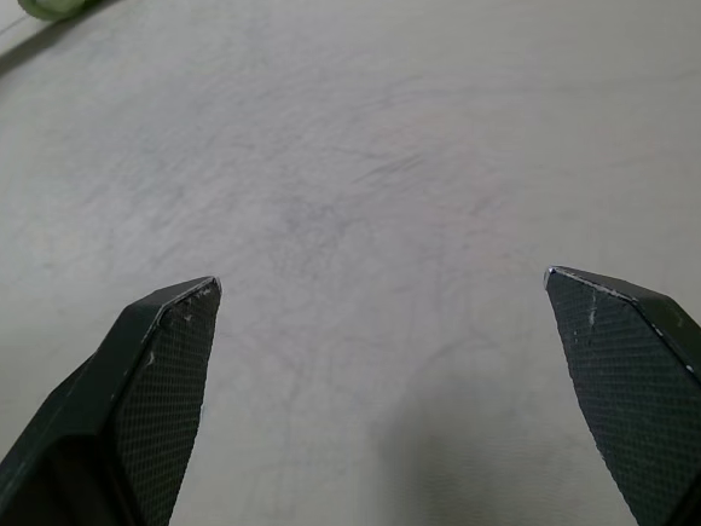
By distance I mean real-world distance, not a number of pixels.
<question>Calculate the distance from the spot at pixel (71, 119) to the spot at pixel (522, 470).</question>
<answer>About 33.0 cm.</answer>
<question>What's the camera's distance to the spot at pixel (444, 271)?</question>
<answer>14.2 cm.</answer>
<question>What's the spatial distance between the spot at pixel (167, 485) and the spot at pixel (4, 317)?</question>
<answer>About 18.8 cm.</answer>
